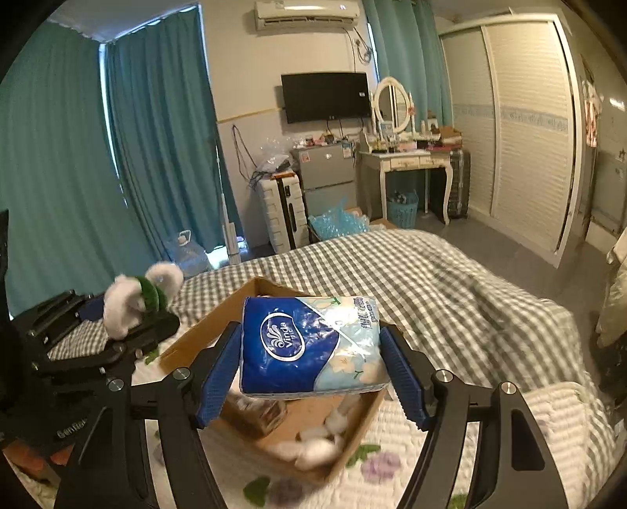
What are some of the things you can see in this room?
Bed, curtains, television, suitcase, dressing table, wardrobe, cardboard box
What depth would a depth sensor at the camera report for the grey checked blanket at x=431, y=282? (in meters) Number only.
0.41
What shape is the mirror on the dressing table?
Oval
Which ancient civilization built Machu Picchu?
The Inca
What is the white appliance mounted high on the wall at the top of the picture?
It is an air conditioner.
